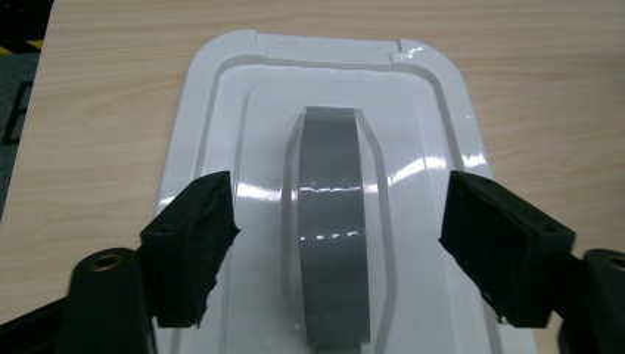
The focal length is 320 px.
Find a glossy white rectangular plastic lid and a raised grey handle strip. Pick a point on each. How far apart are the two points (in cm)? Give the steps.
Glossy white rectangular plastic lid: at (325, 148), depth ≈ 13.5 cm
Raised grey handle strip: at (332, 221), depth ≈ 12.0 cm
Offset in the image plane ≈ 2.9 cm
Depth offset = 13.5 − 12.0 = 1.5 cm
Total distance = √(offset in the image plane² + depth offset²) = √(2.9² + 1.5²) = 3.3 cm
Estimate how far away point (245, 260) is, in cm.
15.0
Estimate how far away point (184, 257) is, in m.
0.067
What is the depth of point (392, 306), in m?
0.145
